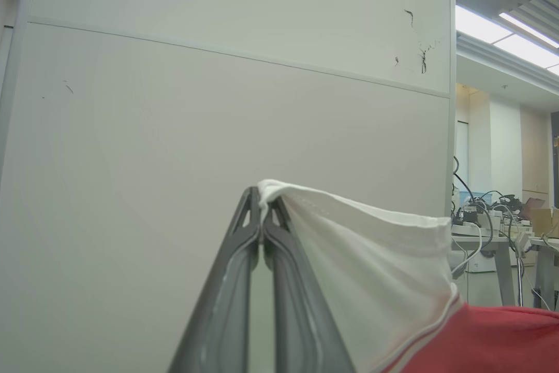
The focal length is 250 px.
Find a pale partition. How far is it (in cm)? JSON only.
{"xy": [179, 155], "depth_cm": 63.8}
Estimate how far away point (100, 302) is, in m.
0.578
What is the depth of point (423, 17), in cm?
83.6
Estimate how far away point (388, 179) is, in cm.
77.3
